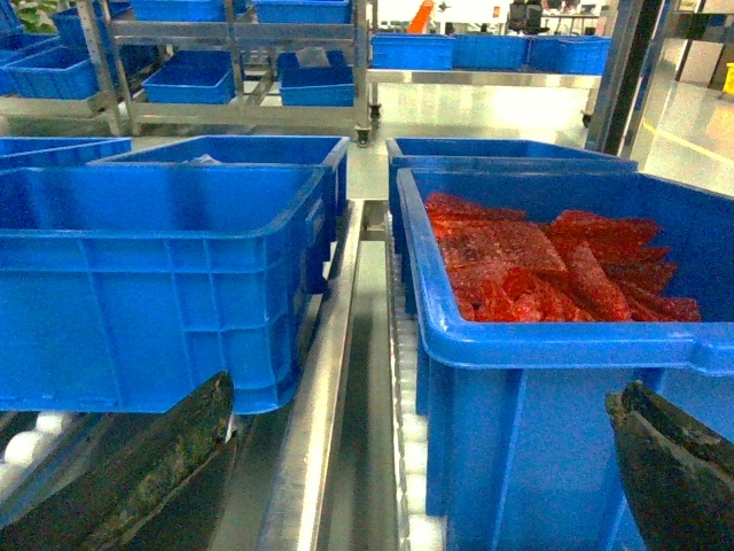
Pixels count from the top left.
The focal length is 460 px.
Q: Of the surface at (170, 504) and the steel rail near (333, 379), which one is farther from the camera? Return JSON.
A: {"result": "steel rail near (333, 379)"}
Q: Report the depth value at the surface at (32, 369). (Unit: centimetres) A rough figure will do. Return JSON.
A: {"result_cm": 37}
Q: What's the depth of the surface at (682, 318) in this frame (centimetres)? A rough figure will do. Return JSON.
A: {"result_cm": 43}
Q: From this vantage point, how far off is the box near (149, 287) (centimetres)? A rough figure will do. Return JSON.
A: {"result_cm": 34}
Q: distance camera the surface at (530, 420)
(Unit: centimetres) A rough figure will do. Return JSON.
A: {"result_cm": 22}
Q: How far from the camera would you say the surface at (436, 188) is (centimetres)? A rough figure will do. Return JSON.
A: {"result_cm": 67}
Q: Estimate depth: the surface at (681, 300). (Unit: centimetres) A rough figure will do. Return JSON.
A: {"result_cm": 44}
Q: What depth does the camera see the surface at (670, 417) at (centimetres)? A rough figure will do. Return JSON.
A: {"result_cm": 9}
